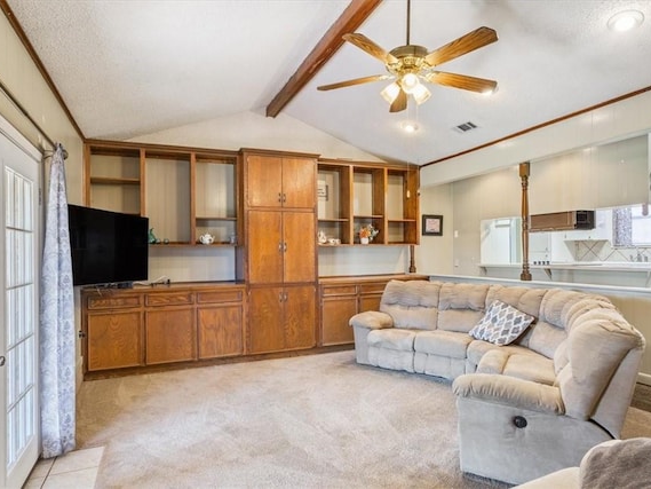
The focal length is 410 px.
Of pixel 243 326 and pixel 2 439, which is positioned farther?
pixel 243 326

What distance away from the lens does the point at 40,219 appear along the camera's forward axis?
2.66 meters

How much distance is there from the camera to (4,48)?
6.64ft

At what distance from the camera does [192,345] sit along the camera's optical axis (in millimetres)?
4679

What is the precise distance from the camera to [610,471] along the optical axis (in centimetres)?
120

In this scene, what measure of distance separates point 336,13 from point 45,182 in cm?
253

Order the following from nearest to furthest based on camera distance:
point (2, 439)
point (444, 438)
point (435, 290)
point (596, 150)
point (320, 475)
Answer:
1. point (2, 439)
2. point (320, 475)
3. point (444, 438)
4. point (435, 290)
5. point (596, 150)

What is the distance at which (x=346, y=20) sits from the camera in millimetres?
3249

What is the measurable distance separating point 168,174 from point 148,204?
1.51 feet

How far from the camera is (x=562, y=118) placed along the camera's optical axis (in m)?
4.26

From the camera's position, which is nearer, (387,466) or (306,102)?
(387,466)

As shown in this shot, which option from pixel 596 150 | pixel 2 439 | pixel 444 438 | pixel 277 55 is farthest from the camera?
pixel 596 150

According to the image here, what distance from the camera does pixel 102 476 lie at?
93.6 inches

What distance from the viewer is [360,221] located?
6.29 metres

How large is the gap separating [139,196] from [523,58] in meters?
4.36

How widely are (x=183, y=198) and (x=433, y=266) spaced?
13.7 feet

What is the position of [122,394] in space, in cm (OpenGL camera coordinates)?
(-190, -140, -376)

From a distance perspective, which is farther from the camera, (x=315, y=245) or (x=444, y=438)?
(x=315, y=245)

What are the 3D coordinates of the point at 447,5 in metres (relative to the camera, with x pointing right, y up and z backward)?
(0.91, 1.78, -3.05)

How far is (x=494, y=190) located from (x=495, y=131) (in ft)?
8.80

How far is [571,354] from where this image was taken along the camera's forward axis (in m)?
2.18

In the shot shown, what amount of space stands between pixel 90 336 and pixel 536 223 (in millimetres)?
7012

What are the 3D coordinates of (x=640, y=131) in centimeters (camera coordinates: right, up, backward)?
(277, 100, -365)
